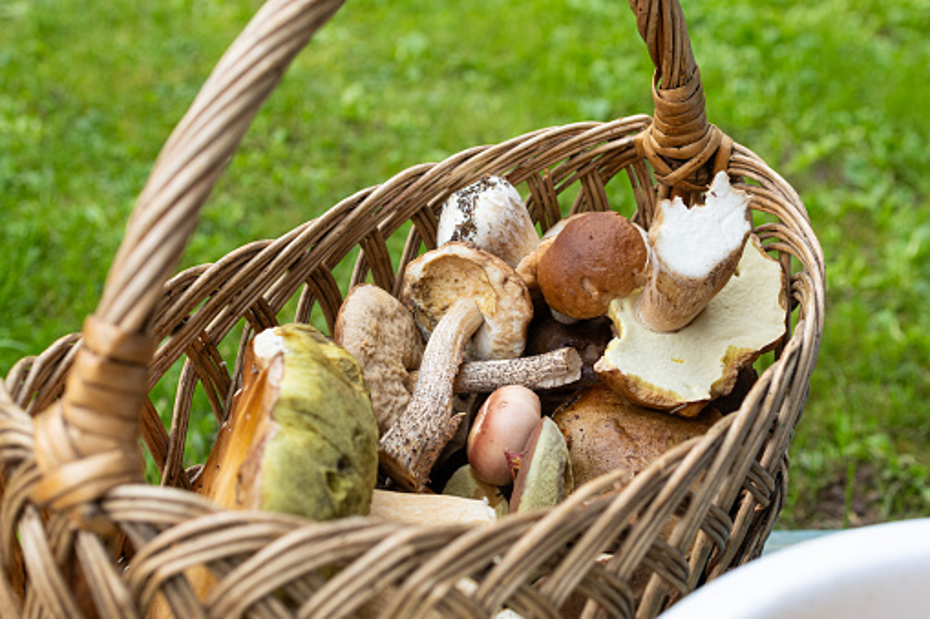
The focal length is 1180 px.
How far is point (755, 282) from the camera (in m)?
0.55
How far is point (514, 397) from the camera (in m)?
0.53
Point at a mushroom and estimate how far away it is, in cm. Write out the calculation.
Location: (452, 331)
Edge pixels: (402, 486), (485, 252)
Span in pixels = √((485 − 402)² + (486 − 252)²) = 248 px
Actual span ≈ 11.9 cm
Depth = focal length × actual span ÷ span in pixels = 1180 × 11.9 ÷ 248 = 56.6 cm
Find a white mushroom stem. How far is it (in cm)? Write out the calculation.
Location: (430, 402)
Edge pixels: (401, 484), (466, 298)
Span in pixels = √((466 − 401)² + (484 − 298)²) = 197 px
Actual span ≈ 9.0 cm
Depth = focal length × actual span ÷ span in pixels = 1180 × 9.0 ÷ 197 = 53.9 cm
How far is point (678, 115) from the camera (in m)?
0.56
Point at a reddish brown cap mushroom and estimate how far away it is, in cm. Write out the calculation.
Location: (592, 263)
Edge pixels: (547, 302), (638, 229)
Span in pixels = √((638 − 547)² + (302 − 229)²) = 117 px
Actual span ≈ 5.3 cm
Depth = focal length × actual span ÷ span in pixels = 1180 × 5.3 ÷ 117 = 53.5 cm
